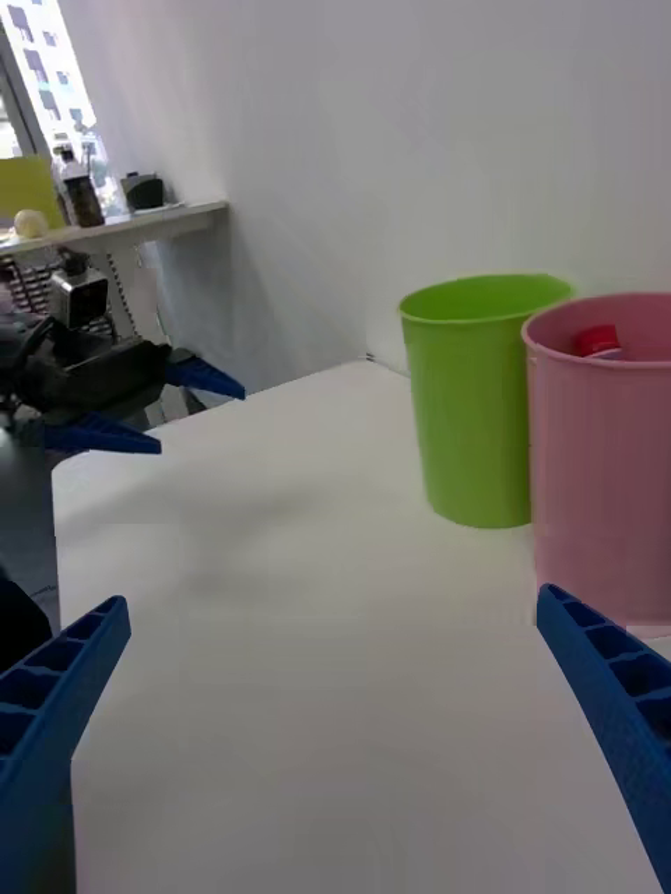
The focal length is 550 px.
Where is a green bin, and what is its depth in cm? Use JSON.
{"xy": [474, 404], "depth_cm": 49.0}
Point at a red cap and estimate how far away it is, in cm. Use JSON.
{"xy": [597, 340], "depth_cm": 44.5}
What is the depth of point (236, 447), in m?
0.836
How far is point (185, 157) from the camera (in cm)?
151.9
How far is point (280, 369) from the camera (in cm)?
148.4
